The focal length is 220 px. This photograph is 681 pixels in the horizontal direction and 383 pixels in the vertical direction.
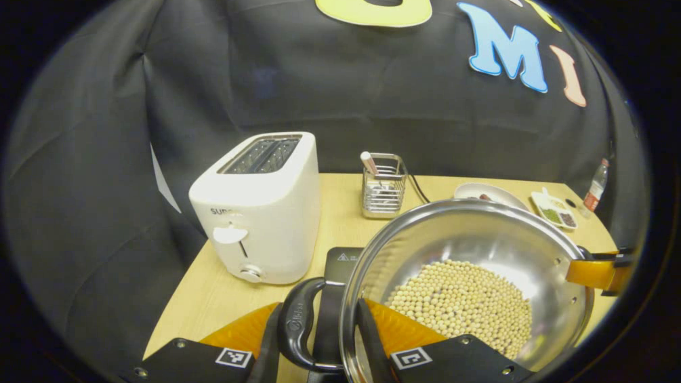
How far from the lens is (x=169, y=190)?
22.84 inches

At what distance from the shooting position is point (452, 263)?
0.739 feet

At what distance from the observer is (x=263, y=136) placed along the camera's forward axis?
365mm

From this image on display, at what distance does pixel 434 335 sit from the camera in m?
0.077

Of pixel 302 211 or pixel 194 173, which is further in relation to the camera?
pixel 194 173

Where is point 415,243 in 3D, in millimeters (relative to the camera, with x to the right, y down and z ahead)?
(81, 63, 218)

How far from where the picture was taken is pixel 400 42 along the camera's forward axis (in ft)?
1.375

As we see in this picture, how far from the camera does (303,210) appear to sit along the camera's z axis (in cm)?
27.1

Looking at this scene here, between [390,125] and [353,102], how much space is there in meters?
0.125

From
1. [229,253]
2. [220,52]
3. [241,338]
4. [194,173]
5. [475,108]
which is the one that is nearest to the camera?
[241,338]

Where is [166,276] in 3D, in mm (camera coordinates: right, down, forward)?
(-509, 285, 438)

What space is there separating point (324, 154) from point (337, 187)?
0.416 feet

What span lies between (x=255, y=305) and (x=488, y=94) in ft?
2.655

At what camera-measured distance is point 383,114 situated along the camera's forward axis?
546 millimetres

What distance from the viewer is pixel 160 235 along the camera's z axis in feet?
1.503

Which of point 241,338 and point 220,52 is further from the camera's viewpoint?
point 220,52

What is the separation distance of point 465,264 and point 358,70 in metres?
0.524

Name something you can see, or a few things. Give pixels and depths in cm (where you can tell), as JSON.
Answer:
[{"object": "white toaster", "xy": [260, 209], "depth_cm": 19.8}, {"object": "black induction cooktop", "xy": [342, 261], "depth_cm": 27.6}, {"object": "wire utensil holder", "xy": [383, 185]}]
